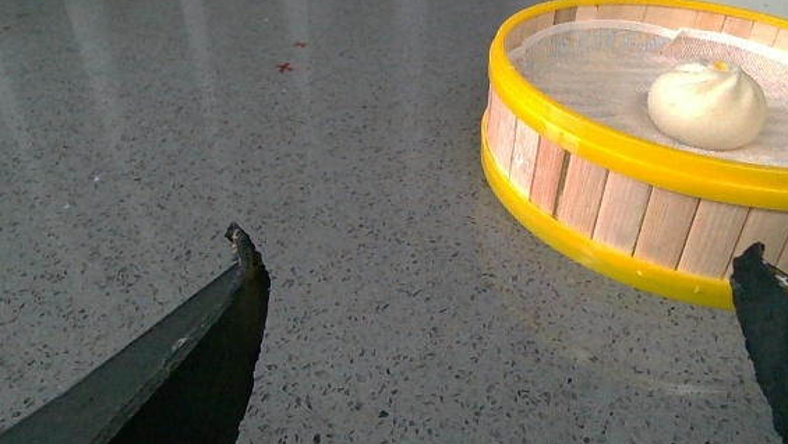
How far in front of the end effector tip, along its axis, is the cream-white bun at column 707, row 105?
0.173 m
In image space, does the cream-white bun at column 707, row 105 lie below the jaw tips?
no
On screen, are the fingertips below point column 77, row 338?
no
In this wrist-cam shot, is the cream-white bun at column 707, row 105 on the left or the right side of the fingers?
right
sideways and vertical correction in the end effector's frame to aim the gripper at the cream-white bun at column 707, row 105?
0.122 m to the right / 0.046 m down
